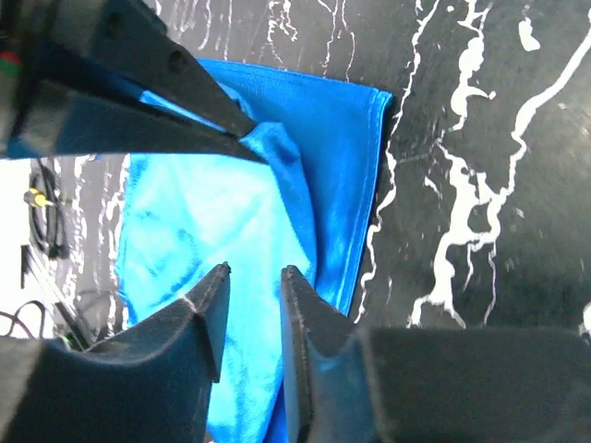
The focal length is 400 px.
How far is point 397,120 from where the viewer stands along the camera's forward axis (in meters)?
0.184

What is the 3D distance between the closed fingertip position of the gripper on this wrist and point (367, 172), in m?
0.080

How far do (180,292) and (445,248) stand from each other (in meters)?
0.224

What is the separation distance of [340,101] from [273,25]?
72mm

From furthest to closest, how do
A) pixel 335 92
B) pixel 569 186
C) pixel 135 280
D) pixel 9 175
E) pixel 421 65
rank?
1. pixel 9 175
2. pixel 135 280
3. pixel 335 92
4. pixel 421 65
5. pixel 569 186

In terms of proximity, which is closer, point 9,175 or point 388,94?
point 388,94

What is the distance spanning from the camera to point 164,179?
0.326 m

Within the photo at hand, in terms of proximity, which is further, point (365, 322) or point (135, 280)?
point (135, 280)

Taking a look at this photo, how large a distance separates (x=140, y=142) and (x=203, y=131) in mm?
29

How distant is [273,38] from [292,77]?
0.107ft

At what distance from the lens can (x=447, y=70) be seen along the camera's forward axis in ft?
0.550

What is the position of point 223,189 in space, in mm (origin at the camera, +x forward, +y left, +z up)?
(262, 47, 21)

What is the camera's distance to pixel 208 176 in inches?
10.73

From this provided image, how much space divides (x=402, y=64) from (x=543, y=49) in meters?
0.055

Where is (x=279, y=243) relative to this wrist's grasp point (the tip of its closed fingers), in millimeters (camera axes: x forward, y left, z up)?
(84, -7, 7)

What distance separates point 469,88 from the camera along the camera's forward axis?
0.163 m

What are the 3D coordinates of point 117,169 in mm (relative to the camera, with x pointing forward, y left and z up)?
(399, 182, 53)

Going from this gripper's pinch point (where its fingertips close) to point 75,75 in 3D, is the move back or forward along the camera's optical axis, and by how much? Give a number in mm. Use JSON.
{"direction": "back", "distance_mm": 18}

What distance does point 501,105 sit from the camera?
0.155 metres

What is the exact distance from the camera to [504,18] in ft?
0.500

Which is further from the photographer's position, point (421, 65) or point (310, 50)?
point (310, 50)

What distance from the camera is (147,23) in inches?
5.06

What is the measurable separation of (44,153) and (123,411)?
0.346ft

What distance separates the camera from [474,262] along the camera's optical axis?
16.6 centimetres

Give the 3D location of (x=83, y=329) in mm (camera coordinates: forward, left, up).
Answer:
(515, 283, -145)

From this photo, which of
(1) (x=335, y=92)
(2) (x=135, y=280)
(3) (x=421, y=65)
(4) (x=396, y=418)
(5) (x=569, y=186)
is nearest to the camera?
(4) (x=396, y=418)

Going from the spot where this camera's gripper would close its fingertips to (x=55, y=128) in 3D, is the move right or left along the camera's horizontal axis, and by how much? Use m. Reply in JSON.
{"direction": "left", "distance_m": 0.057}
